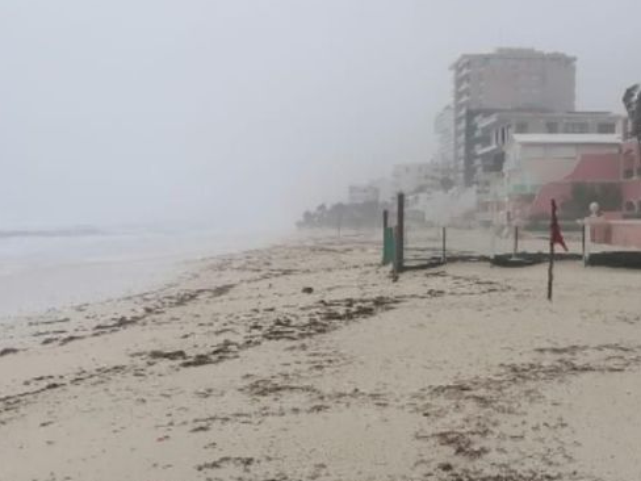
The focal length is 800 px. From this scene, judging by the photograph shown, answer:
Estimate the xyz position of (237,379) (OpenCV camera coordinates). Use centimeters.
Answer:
(-82, 137, 801)

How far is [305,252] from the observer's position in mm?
39918

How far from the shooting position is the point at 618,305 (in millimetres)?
12413

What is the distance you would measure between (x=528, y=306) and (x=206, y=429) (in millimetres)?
7607

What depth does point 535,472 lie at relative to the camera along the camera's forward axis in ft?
15.6

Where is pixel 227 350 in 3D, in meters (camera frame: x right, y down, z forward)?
(-1.13, 1.35, 9.97)

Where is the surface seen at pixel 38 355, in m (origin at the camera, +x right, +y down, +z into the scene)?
(-3.83, 1.57, 11.24)

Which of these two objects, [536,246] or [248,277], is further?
[536,246]

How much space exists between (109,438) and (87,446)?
207 millimetres

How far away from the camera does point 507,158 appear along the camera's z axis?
216 ft

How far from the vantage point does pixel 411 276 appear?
19.4 metres

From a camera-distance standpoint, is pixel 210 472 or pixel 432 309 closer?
pixel 210 472

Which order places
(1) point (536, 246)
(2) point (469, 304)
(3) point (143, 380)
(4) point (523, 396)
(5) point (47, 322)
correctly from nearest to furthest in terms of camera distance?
1. (4) point (523, 396)
2. (3) point (143, 380)
3. (2) point (469, 304)
4. (5) point (47, 322)
5. (1) point (536, 246)

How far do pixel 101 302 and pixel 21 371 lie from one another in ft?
29.8

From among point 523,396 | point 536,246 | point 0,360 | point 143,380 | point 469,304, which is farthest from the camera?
point 536,246

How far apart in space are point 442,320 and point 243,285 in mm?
10317

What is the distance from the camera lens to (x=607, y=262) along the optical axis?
18610mm

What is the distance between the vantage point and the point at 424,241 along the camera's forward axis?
38.1 meters

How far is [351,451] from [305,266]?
2365 centimetres

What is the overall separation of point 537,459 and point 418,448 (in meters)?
0.79

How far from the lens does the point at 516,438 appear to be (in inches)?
214

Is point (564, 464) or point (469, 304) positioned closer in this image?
point (564, 464)

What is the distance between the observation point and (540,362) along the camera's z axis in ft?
26.7
